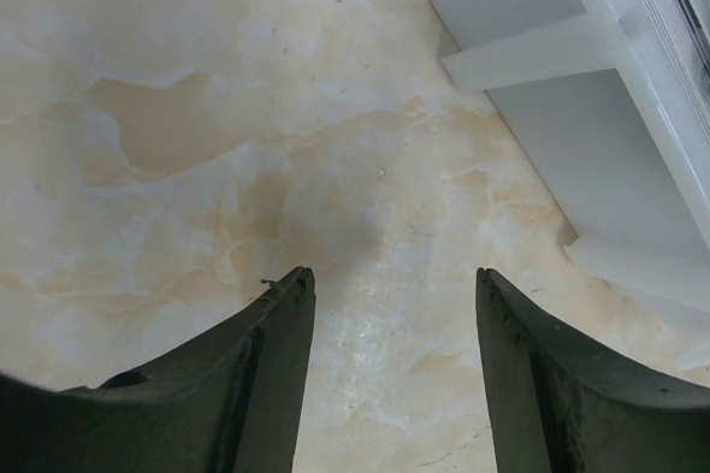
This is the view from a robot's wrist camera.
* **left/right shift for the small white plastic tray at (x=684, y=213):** 8.1 cm right.
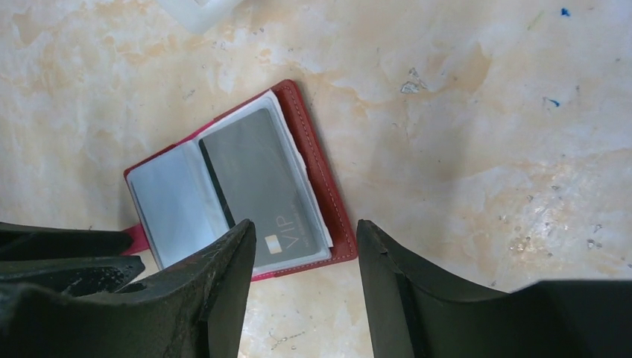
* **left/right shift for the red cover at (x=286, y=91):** 1.2 cm left.
